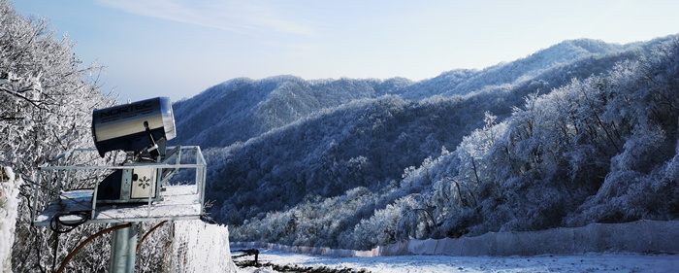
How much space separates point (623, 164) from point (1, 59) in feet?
103

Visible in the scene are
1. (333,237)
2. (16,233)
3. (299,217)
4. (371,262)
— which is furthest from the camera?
(299,217)

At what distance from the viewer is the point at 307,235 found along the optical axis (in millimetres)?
54062

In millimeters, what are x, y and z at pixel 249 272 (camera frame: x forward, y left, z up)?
(14523, 3531, -5343)

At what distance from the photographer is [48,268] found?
35.1 feet

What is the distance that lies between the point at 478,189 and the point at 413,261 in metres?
14.4

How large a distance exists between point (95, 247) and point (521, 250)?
18256 mm

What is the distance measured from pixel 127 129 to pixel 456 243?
20.5m

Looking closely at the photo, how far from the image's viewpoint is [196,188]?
7.41 m

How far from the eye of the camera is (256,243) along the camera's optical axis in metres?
52.4

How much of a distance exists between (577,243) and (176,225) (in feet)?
53.9

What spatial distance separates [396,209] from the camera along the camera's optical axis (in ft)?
130

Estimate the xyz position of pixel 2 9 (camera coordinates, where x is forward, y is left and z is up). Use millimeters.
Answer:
(21453, 19592, 7386)

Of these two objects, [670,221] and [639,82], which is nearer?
[670,221]

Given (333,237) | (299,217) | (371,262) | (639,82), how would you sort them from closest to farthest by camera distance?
(371,262), (639,82), (333,237), (299,217)

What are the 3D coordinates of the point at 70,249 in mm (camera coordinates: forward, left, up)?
(11930, 8700, -3637)

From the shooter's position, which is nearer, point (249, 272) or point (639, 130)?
point (249, 272)

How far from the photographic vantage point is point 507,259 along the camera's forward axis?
17.1 m

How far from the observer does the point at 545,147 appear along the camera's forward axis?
28422 millimetres

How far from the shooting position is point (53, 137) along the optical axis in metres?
12.1

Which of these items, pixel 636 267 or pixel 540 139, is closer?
pixel 636 267

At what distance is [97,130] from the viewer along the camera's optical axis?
6.30 meters

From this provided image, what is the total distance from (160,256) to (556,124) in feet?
95.7
